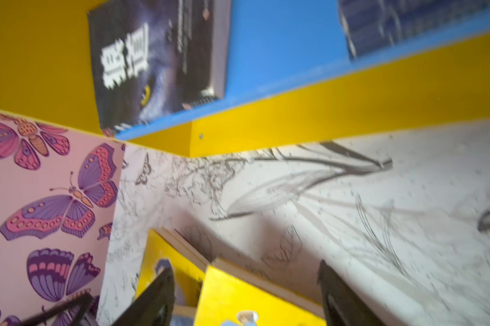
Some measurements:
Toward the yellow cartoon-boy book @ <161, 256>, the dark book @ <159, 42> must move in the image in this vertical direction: down.
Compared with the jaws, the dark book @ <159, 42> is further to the left in the image.
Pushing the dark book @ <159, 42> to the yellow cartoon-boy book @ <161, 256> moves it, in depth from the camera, farther
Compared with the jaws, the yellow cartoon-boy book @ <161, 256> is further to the left in the image.
